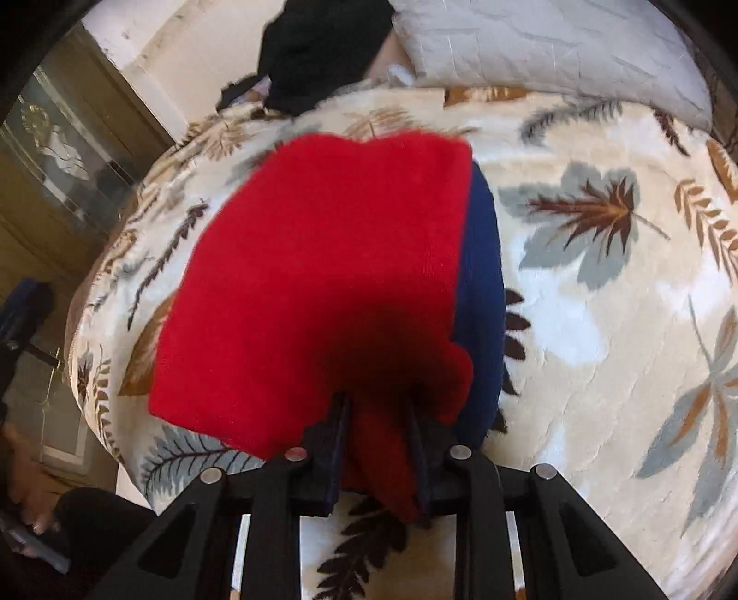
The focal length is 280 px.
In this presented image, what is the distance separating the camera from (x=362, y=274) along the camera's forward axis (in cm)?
12.3

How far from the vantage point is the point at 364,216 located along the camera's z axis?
143mm

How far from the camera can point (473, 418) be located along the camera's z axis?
0.362ft

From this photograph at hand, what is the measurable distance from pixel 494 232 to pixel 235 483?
0.521ft

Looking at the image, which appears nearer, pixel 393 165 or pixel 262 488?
pixel 262 488

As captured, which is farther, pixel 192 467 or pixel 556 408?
pixel 192 467

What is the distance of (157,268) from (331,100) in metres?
0.388

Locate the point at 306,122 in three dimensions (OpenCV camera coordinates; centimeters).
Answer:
(-10.9, -32.3, 35.8)

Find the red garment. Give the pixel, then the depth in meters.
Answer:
(323, 258), 0.134 meters

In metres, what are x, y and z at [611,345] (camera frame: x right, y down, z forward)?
(0.135, 0.011, 0.119)

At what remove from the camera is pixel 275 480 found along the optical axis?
64mm

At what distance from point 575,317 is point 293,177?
8.43 inches

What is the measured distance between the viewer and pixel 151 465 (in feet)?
0.551

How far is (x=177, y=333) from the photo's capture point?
0.459 ft

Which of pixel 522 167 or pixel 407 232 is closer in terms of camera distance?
pixel 407 232

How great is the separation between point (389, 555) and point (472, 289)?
0.133 metres

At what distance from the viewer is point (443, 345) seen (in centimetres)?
10.7

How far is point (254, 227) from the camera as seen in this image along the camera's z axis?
6.40 inches
